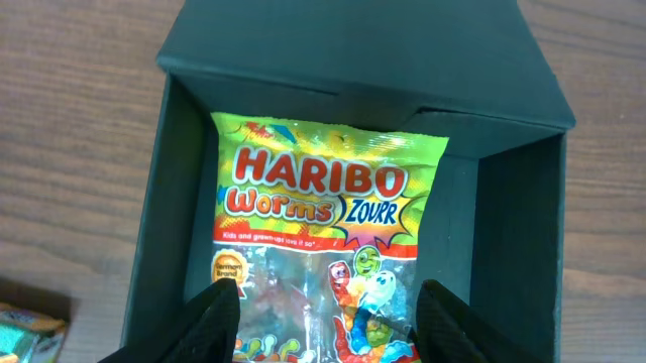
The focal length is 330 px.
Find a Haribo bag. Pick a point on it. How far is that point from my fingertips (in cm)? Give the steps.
Where the fingertips would meet: at (322, 297), depth ≈ 9.5 cm
Haribo bag: at (324, 185), depth ≈ 20.0 cm
Forward = object depth - fingertip depth = 20.0 - 9.5 = 10.5 cm
Right of the fingertips ≈ 0.0 cm
Down from the fingertips ≈ -3.2 cm
Total distance = sqrt(forward^2 + right^2 + down^2) = sqrt(10.5^2 + 0.0^2 + (-3.2)^2) = 11.0 cm
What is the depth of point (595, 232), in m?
0.24
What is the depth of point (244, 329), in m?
0.19
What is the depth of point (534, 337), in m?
0.16
